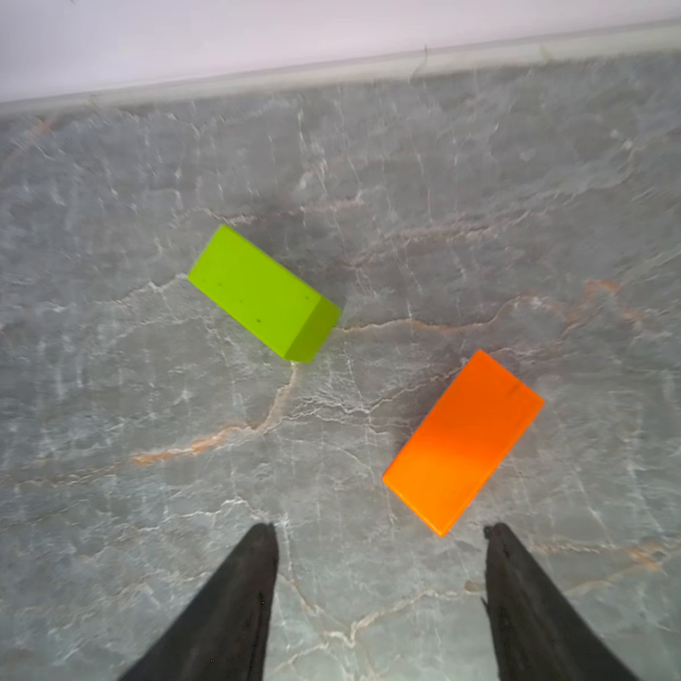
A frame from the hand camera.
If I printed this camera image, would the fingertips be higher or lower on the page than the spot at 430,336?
lower
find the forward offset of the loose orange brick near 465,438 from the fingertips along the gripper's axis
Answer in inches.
~1.9 in
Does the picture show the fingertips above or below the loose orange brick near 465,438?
below
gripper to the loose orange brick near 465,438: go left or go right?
right
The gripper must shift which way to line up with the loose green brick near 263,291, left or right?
left
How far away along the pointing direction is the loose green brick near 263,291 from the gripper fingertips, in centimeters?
~9.4 cm
